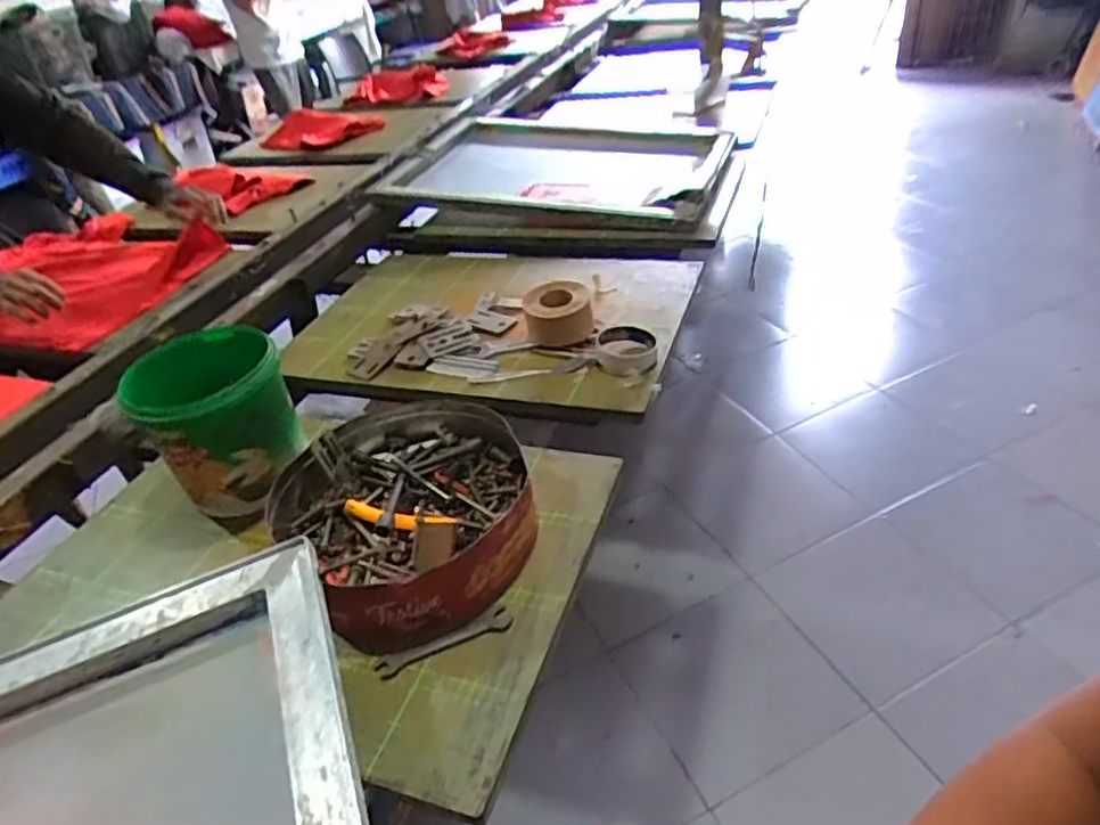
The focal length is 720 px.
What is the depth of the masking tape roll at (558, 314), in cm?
101.5
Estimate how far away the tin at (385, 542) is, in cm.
74.2
